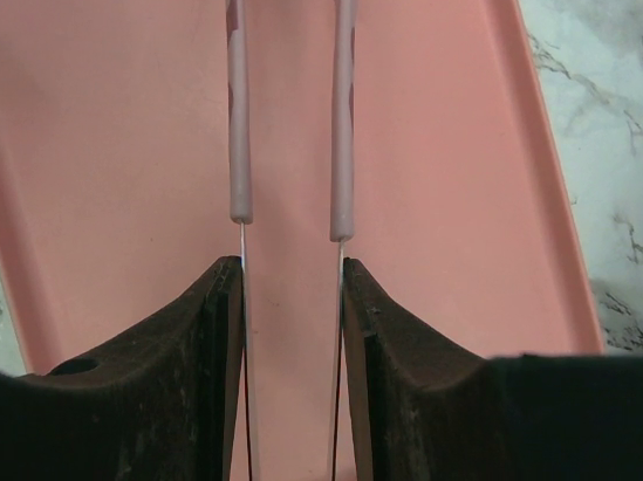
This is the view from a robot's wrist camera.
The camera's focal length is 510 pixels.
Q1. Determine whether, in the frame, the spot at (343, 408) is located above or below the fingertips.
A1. Below.

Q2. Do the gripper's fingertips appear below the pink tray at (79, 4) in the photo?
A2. Yes.

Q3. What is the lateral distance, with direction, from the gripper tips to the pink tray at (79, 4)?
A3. Left 8.6 cm.

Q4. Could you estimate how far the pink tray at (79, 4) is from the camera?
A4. 19.9 cm.

